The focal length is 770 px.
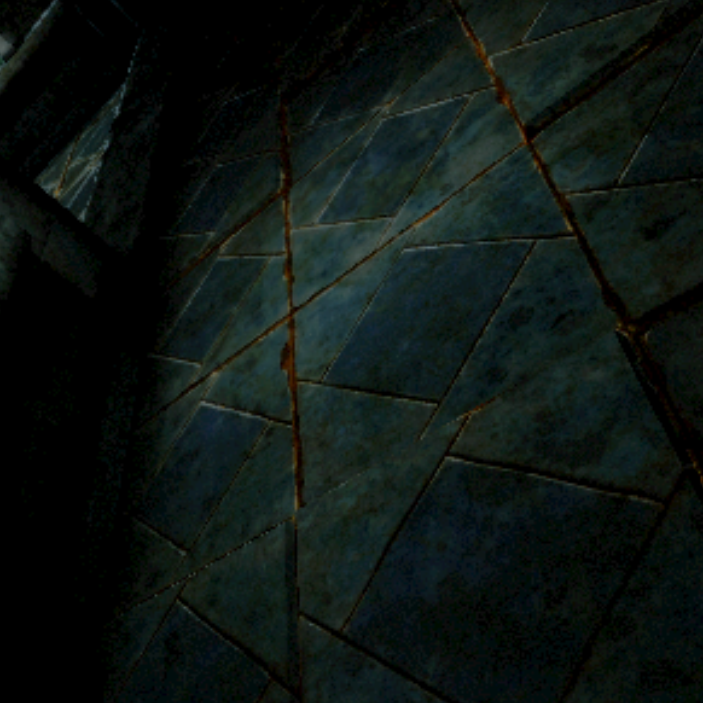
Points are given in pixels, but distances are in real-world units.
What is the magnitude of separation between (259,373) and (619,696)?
1793mm

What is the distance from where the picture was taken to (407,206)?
9.38 ft

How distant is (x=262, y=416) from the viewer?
8.65ft

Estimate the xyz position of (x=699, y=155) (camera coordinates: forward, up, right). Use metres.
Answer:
(2.07, 0.46, 0.83)

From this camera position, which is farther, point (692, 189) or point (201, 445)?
point (201, 445)

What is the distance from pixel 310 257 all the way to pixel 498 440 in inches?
58.6

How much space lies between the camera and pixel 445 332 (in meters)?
2.28

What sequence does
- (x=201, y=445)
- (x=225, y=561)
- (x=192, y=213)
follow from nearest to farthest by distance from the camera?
(x=225, y=561)
(x=201, y=445)
(x=192, y=213)

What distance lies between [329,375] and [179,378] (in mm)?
974

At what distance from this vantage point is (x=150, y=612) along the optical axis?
2305 millimetres

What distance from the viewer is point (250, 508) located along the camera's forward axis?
2.36m

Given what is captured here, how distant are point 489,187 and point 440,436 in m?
0.97

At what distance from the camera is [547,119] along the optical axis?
259cm

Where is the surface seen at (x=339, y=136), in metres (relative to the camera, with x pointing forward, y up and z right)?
(3.70, 0.96, -0.07)

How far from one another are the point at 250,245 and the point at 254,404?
1.10 meters

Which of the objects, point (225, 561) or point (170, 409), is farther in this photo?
point (170, 409)

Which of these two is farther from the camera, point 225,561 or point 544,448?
point 225,561

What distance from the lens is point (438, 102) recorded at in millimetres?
3185

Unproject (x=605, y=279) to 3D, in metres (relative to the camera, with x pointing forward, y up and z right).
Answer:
(2.01, 0.16, 0.61)

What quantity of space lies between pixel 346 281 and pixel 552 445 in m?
1.26

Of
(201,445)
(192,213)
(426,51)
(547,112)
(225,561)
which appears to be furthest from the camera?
(192,213)

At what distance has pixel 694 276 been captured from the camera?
1840 millimetres

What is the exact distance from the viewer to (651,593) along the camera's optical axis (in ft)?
4.55
